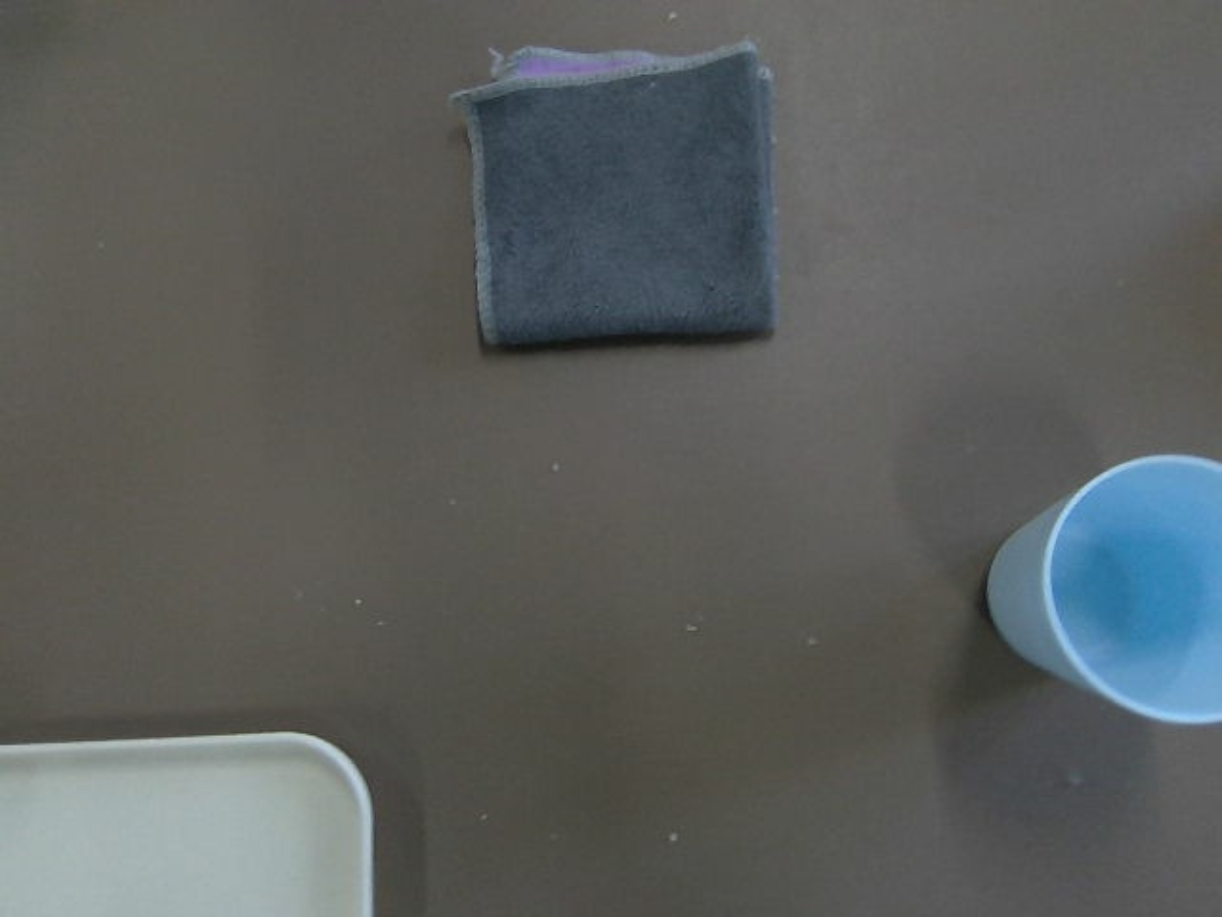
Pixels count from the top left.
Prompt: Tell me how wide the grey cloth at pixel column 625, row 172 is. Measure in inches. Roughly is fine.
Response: 5 in

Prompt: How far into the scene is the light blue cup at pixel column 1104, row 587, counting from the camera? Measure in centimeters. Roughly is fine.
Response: 33 cm

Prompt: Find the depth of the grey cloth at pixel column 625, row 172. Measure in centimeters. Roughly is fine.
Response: 37 cm

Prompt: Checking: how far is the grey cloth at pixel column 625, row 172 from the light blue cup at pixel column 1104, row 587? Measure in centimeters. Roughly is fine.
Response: 25 cm

